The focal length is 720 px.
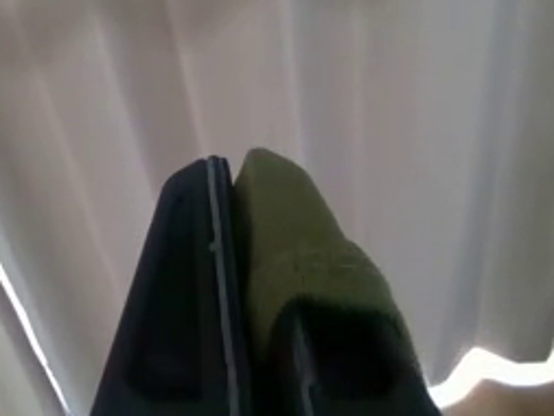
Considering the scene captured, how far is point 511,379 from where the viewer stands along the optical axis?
1255 millimetres

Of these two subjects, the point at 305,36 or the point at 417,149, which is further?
the point at 417,149

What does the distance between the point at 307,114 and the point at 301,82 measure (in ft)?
0.143

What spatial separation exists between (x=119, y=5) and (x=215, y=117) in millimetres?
176

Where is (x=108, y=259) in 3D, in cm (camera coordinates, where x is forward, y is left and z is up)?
(88.8, 21.7, -6.4)

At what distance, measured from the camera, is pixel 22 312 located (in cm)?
85.2

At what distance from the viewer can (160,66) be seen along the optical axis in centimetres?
71.8

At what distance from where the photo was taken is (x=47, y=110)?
2.366 ft

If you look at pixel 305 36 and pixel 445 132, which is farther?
pixel 445 132

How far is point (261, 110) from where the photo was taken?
772 millimetres

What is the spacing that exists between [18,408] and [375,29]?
70.3cm

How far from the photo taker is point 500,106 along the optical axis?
33.80 inches

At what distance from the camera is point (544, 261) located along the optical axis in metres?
1.074

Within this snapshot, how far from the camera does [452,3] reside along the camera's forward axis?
0.759 m

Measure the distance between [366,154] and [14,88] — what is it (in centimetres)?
41.1

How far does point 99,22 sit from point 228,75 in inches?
6.15

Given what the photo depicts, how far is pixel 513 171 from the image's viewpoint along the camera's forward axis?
0.937m

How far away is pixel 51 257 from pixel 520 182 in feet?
1.947

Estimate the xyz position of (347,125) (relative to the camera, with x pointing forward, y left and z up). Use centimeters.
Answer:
(83.4, -7.5, 9.4)

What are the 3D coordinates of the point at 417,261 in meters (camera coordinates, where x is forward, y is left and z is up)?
(0.999, -0.182, -0.071)
